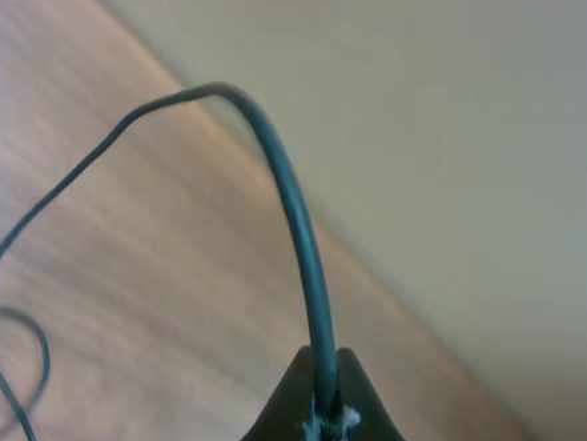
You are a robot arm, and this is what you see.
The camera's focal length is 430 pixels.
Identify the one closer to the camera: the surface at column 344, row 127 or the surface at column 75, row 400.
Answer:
the surface at column 75, row 400
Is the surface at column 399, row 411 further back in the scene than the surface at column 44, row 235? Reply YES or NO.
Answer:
YES
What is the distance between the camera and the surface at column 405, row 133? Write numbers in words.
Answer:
seventeen inches
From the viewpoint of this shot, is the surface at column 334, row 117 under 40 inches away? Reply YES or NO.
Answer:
YES
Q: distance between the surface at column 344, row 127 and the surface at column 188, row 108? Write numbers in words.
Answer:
seven inches
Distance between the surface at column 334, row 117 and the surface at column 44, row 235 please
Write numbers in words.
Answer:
eleven inches
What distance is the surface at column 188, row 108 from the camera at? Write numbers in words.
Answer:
nineteen inches
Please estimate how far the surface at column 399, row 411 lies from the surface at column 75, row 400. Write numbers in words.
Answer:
sixteen inches
